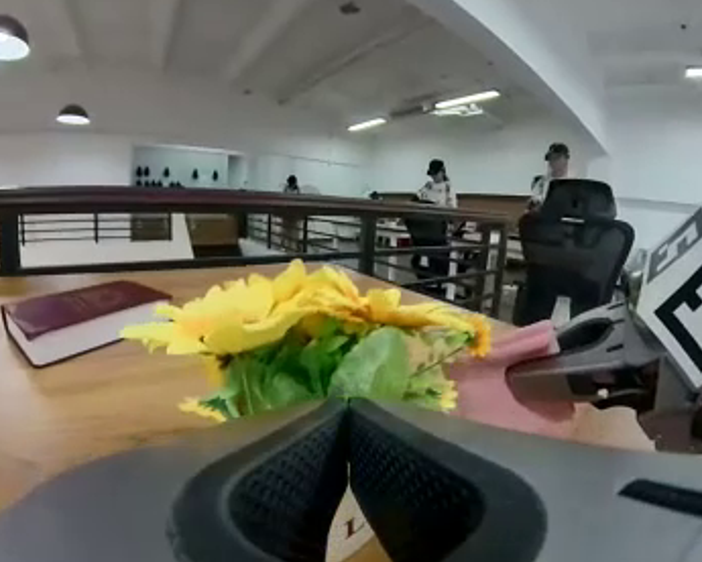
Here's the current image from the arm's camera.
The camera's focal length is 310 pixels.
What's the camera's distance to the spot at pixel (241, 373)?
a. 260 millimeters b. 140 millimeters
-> b
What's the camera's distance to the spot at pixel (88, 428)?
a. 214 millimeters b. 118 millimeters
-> a
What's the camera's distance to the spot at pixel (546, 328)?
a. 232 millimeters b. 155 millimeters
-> a
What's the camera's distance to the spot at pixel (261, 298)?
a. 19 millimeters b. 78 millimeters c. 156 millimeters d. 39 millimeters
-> c
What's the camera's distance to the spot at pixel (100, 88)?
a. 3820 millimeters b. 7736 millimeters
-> a
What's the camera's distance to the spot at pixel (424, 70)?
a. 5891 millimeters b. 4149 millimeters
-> b
